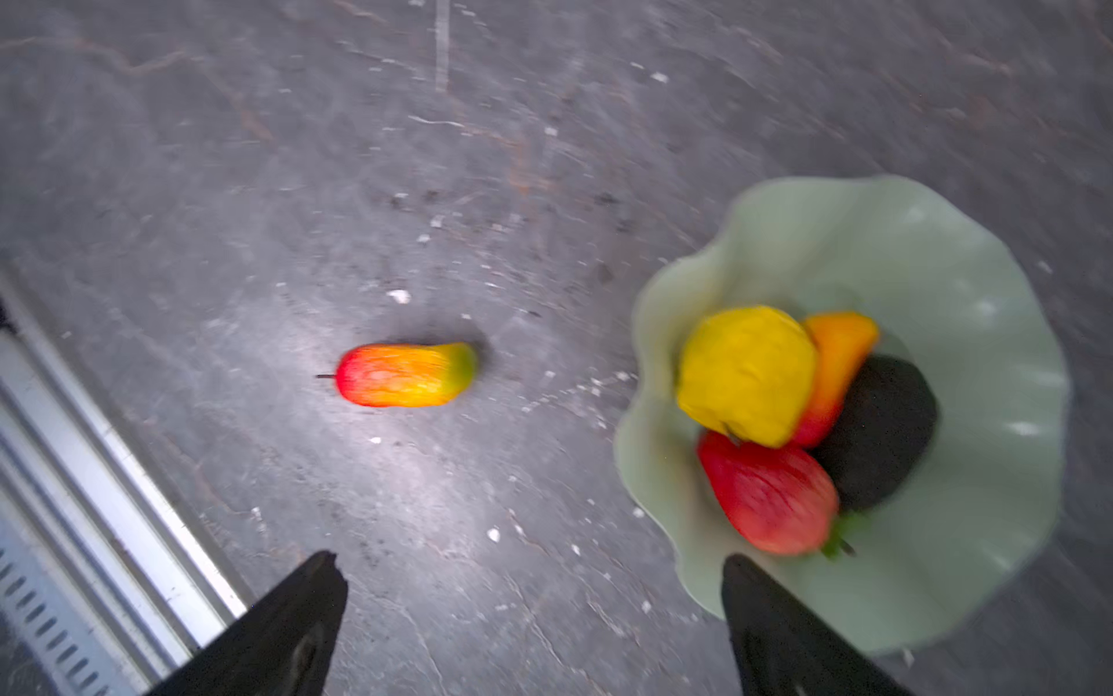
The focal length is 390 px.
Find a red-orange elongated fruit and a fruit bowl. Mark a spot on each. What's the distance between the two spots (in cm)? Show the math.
Red-orange elongated fruit: at (844, 334), depth ≈ 20.9 cm
Fruit bowl: at (871, 247), depth ≈ 20.7 cm
Difference across the image ≈ 4.5 cm
Depth difference = 20.9 - 20.7 = 0.2 cm
Straight-line distance = √(difference across the image² + depth difference²) = √(4.5² + 0.2²) = 4.5 cm
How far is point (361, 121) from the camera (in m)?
0.254
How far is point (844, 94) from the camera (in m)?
0.249
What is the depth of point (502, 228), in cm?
25.3
